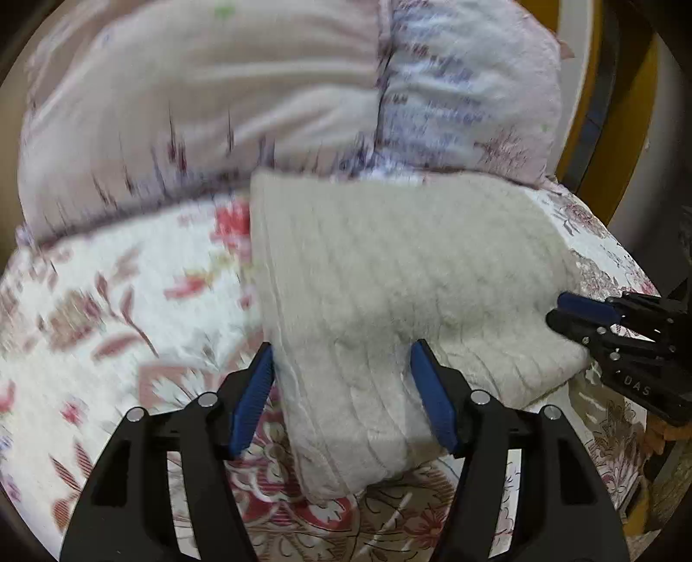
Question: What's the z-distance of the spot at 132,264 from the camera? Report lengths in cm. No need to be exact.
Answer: 19 centimeters

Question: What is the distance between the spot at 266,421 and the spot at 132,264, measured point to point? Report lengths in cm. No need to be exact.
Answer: 19 centimeters

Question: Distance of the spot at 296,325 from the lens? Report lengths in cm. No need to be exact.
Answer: 11 centimeters

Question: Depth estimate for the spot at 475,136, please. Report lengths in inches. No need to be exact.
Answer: 13 inches

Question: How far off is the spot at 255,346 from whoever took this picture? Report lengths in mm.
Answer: 149 millimeters

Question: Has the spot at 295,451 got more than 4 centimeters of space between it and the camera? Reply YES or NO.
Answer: YES

